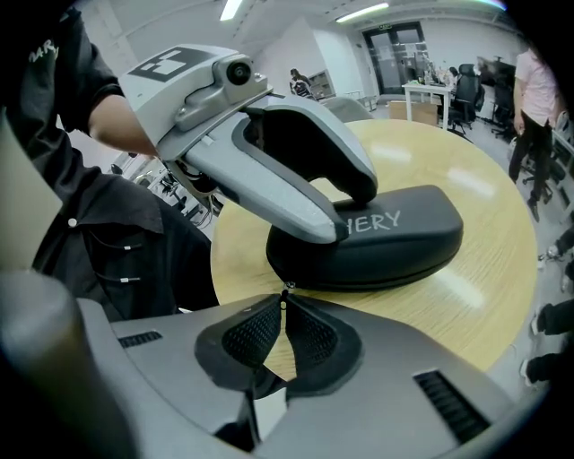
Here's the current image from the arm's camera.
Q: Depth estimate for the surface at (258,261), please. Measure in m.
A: 0.174 m.
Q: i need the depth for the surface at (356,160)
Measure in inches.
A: 4.5 in.
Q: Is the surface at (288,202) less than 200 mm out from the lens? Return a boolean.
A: True
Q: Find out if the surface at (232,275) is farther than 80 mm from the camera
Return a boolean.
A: True
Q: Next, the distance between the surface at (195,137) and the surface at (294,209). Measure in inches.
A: 4.9 in.
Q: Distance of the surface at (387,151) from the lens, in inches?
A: 7.9 in.
